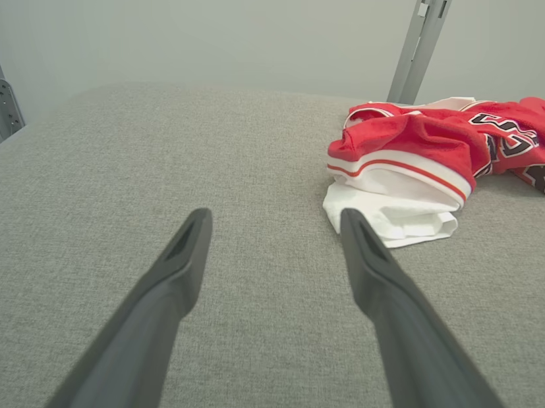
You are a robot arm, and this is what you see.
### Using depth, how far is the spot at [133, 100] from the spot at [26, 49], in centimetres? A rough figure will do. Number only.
55

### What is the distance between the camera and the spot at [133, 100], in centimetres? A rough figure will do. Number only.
42

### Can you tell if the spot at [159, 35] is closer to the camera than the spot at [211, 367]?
Nope.

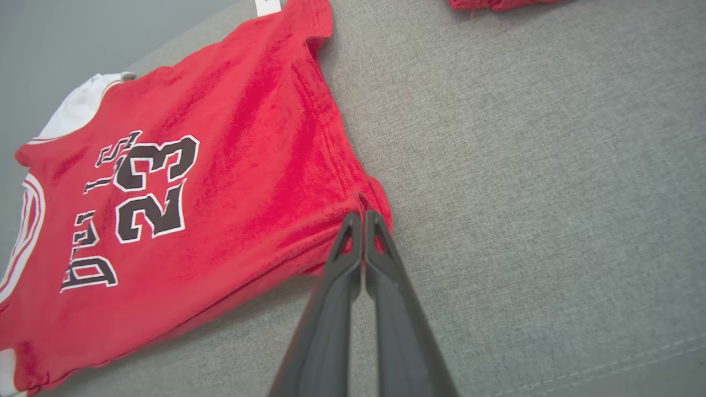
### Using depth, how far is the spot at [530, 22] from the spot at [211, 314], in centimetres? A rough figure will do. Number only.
30

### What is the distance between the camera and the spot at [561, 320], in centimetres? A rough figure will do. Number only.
13

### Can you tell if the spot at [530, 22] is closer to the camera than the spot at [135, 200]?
Yep.

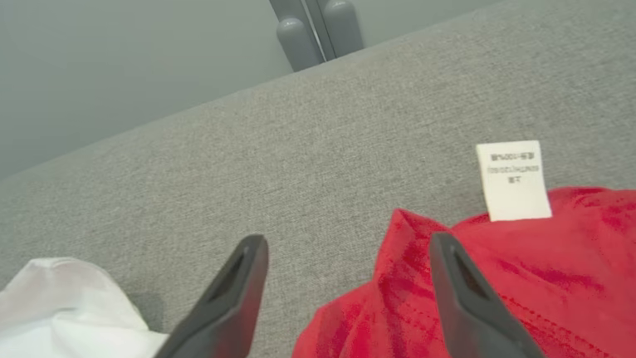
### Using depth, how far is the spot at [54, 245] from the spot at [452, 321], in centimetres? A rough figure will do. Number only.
27

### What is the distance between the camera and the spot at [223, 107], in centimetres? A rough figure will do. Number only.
31

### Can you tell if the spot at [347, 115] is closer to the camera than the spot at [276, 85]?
Yep.

